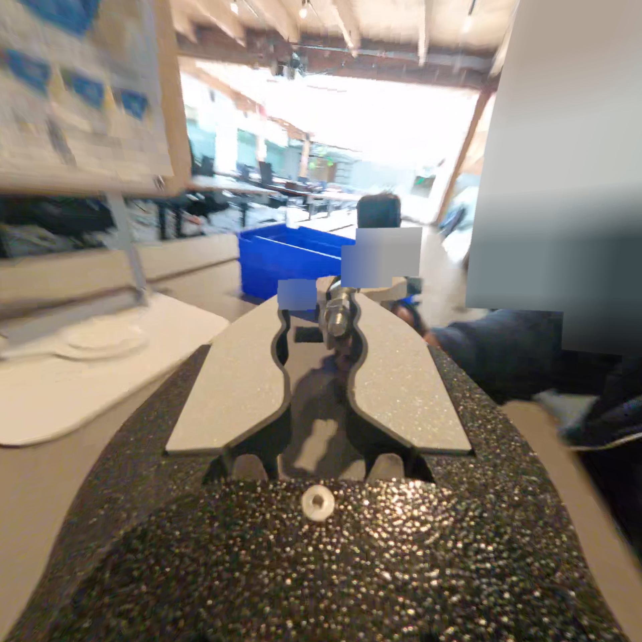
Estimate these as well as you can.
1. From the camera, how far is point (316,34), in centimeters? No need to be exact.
493
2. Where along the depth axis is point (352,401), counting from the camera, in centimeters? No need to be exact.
7
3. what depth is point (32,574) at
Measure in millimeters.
129
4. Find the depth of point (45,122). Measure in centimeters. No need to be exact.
22
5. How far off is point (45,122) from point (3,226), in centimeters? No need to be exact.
197
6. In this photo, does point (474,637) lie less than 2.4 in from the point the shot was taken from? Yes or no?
yes
